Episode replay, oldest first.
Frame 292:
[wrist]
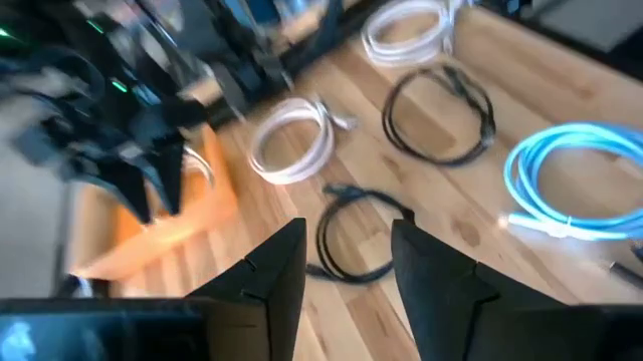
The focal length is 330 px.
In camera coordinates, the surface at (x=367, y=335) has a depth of 33.3 cm.
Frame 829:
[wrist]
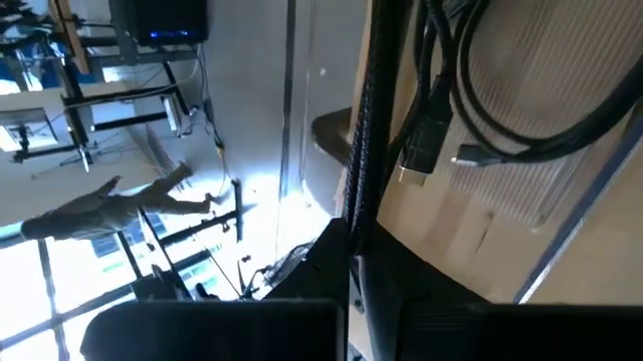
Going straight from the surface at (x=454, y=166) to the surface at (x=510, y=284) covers 10.1 cm.
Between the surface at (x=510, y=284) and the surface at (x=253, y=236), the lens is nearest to the surface at (x=510, y=284).
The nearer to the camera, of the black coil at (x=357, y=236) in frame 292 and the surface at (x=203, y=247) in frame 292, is the black coil at (x=357, y=236) in frame 292.
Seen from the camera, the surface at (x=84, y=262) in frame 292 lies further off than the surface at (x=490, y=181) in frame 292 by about 10.3 cm.
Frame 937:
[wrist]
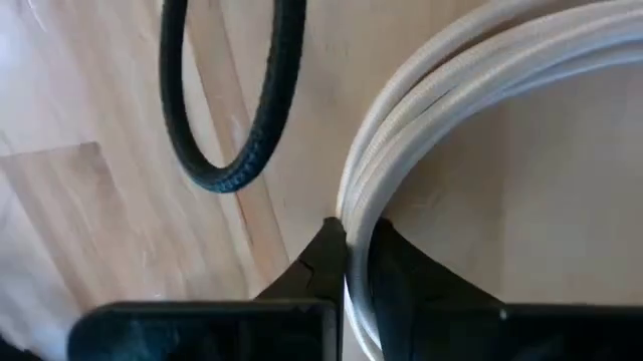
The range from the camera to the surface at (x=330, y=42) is 8.6 cm.
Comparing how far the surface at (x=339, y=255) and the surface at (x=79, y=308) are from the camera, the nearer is the surface at (x=339, y=255).
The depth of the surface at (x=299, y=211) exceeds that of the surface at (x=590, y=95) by 2.6 cm.
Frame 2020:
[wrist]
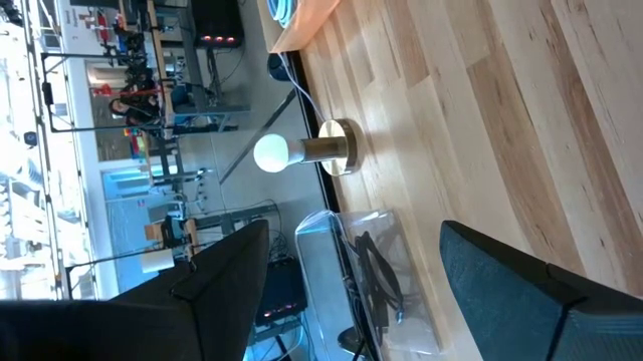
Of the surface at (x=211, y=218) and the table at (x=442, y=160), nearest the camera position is the table at (x=442, y=160).
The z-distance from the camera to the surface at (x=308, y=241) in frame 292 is 41.2 cm.
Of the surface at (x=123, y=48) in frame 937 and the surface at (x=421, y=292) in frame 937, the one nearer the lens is the surface at (x=421, y=292) in frame 937.
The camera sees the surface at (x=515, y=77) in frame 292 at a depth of 41.9 cm.
